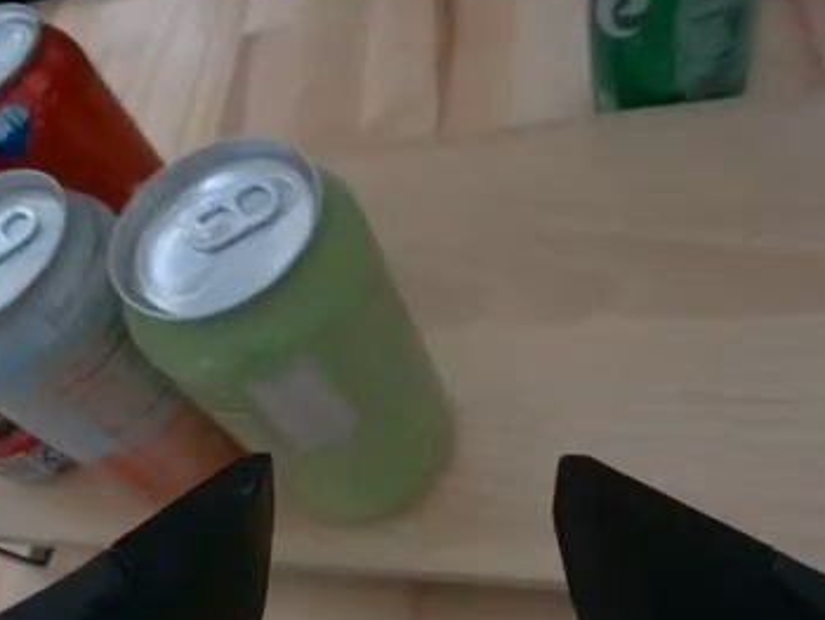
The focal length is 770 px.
- teleop here, will the green can at (x=269, y=321) fit between the pads at 7 cm open?
- Yes.
- what depth is the pale can at (x=3, y=295) at
- 18.4 cm.
- How far away from the viewer does the green can at (x=269, y=321) sit?
- 16.7 cm.
